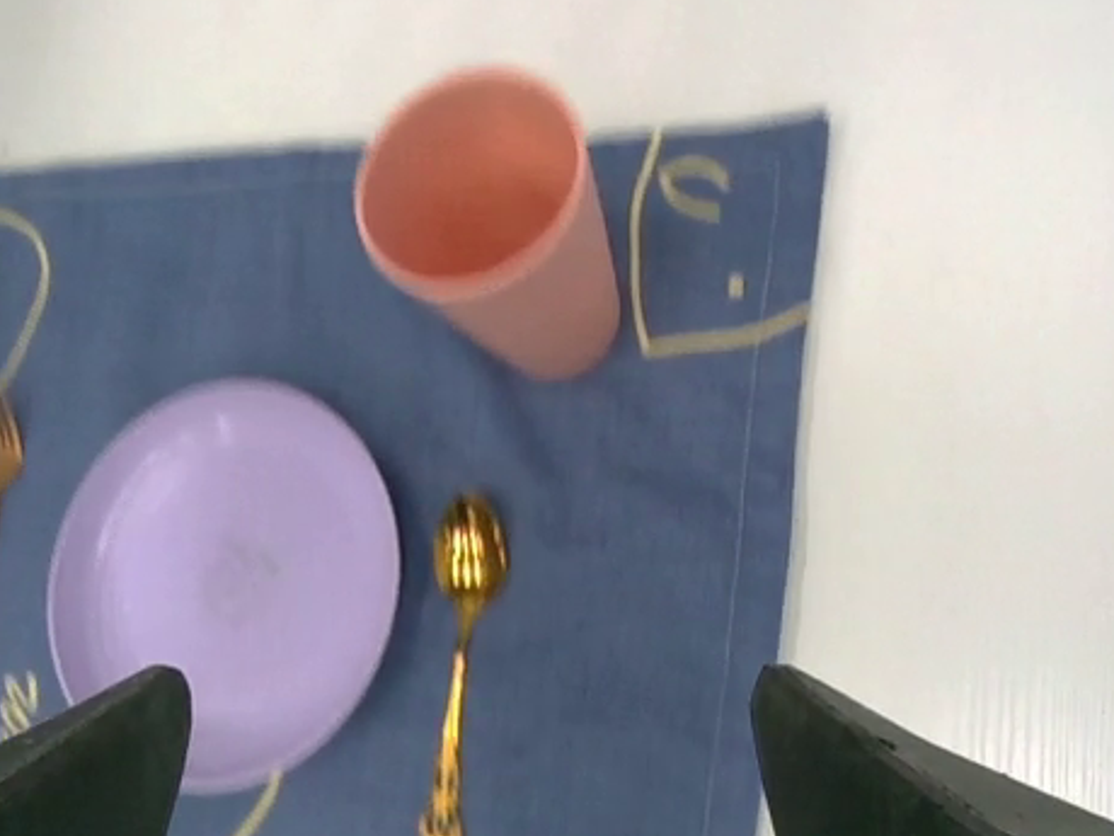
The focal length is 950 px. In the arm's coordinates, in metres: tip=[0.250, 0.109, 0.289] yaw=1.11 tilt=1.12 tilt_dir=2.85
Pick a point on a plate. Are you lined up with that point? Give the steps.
Plate: pixel (226, 544)
Spot straight below the gripper: (681, 734)
Error right in the picture ≈ -0.227 m
Error up in the picture ≈ 0.097 m
Picture right, in the arm's axes = (cos(yaw), sin(yaw)) = (cos(1.11), sin(1.11)) = (0.445, 0.896)
Picture up, in the arm's axes = (-sin(yaw), cos(yaw)) = (-0.896, 0.445)
Move = error right * picture right + error up * picture up = -0.227 * (0.445, 0.896) + 0.097 * (-0.896, 0.445) = (-0.188, -0.160) m
New position = tip + move = (0.250, 0.109) + (-0.188, -0.160) = (0.062, -0.051) m
Length of the move = sqrt((-0.188)^2 + (-0.160)^2) = 0.247 m
Lined up (within 0.02 m)? 0.247 >= 0.02, so no
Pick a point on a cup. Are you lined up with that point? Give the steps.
Cup: pixel (478, 197)
Spot straight below the gripper: (681, 734)
Error right in the picture ≈ -0.064 m
Error up in the picture ≈ 0.215 m
Picture right, in the arm's axes = (cos(yaw), sin(yaw)) = (cos(1.11), sin(1.11)) = (0.445, 0.896)
Picture up, in the arm's axes = (-sin(yaw), cos(yaw)) = (-0.896, 0.445)
Move = error right * picture right + error up * picture up = -0.064 * (0.445, 0.896) + 0.215 * (-0.896, 0.445) = (-0.221, 0.038) m
New position = tip + move = (0.250, 0.109) + (-0.221, 0.038) = (0.029, 0.147) m
Length of the move = sqrt((-0.221)^2 + 0.038^2) = 0.224 m
Lined up (within 0.02 m)? 0.224 >= 0.02, so no
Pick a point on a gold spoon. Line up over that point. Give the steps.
Gold spoon: pixel (468, 544)
Spot straight below the gripper: (681, 734)
Error right in the picture ≈ -0.090 m
Error up in the picture ≈ 0.085 m
Picture right, in the arm's axes = (cos(yaw), sin(yaw)) = (cos(1.11), sin(1.11)) = (0.445, 0.896)
Picture up, in the arm's axes = (-sin(yaw), cos(yaw)) = (-0.896, 0.445)
Move = error right * picture right + error up * picture up = -0.090 * (0.445, 0.896) + 0.085 * (-0.896, 0.445) = (-0.116, -0.043) m
New position = tip + move = (0.250, 0.109) + (-0.116, -0.043) = (0.134, 0.066) m
Length of the move = sqrt((-0.116)^2 + (-0.043)^2) = 0.124 m
Lined up before moving (within 0.02 m)? 0.124 >= 0.02, so no
